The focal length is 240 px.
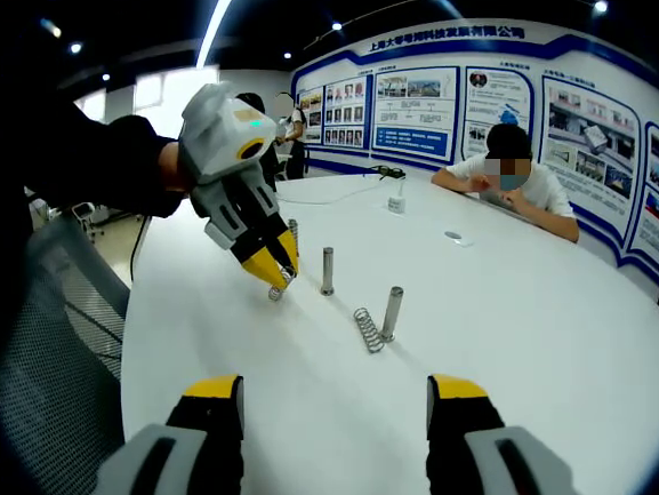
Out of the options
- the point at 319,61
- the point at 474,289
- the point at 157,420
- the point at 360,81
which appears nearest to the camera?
the point at 157,420

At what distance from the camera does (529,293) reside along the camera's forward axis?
0.927ft

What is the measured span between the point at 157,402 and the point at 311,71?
4.692 m

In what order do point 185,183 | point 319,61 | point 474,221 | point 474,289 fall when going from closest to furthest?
point 185,183 → point 474,289 → point 474,221 → point 319,61

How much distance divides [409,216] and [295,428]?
531mm

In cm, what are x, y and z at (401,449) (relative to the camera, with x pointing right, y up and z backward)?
(4.9, -13.7, -11.7)

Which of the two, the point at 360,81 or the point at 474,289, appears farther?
the point at 360,81

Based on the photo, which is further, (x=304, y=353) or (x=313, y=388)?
(x=304, y=353)

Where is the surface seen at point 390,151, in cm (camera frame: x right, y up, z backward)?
(70.5, 114.6, -264.3)

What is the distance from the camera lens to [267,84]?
3.988 m

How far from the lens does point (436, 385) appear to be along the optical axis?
85mm

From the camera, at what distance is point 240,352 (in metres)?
0.195

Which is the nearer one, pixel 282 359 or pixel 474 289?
pixel 282 359

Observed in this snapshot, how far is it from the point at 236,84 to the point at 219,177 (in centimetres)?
494.7

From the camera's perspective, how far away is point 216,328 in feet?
0.720

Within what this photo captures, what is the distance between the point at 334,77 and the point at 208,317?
3.911 metres

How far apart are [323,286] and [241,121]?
0.644ft

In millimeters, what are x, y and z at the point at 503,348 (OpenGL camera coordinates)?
(187, -105, -194)

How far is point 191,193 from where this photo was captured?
18.9 cm

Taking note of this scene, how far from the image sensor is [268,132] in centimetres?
18.2

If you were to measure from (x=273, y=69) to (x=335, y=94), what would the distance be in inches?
78.49

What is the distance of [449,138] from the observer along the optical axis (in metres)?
1.951

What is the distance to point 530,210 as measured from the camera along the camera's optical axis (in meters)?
0.653
